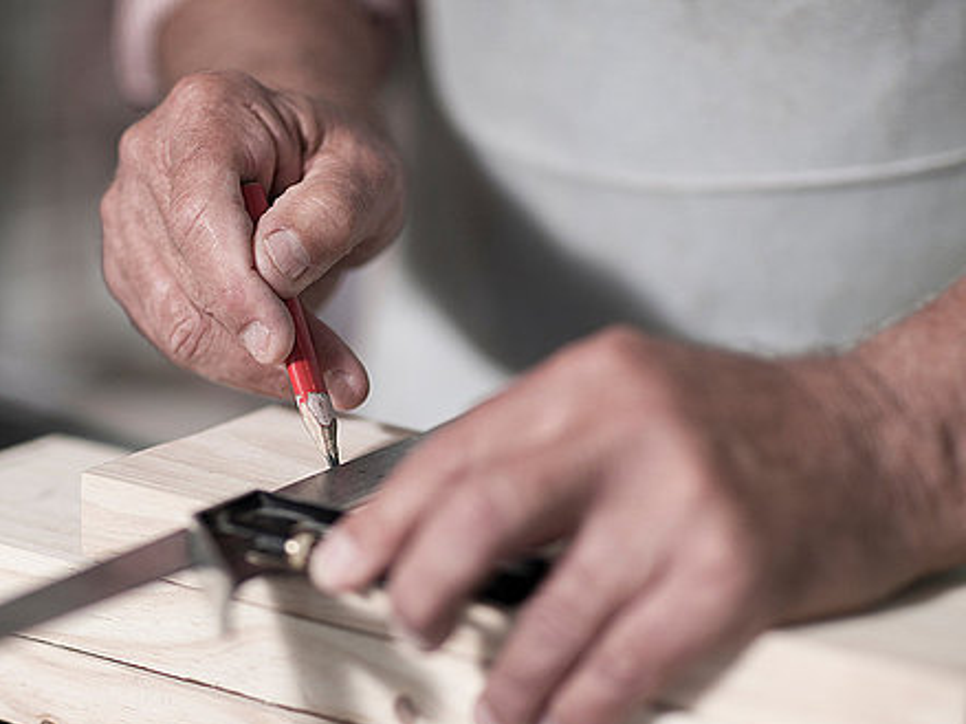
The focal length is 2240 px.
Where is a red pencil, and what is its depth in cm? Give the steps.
Position in the image: (302, 359)
Endpoints: (251, 183), (333, 465)
Size in the image = sqrt((333 - 251)^2 + (465 - 183)^2) = 294 px
Actual size ≈ 10.6 cm
Depth = focal length * actual size / size in the image = 2240 * 10.6 / 294 = 80.8 cm
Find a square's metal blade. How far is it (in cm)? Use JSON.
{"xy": [157, 560], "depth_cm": 70.1}
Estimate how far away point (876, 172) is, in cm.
92.1
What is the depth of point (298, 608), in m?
0.733
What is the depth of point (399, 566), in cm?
66.3
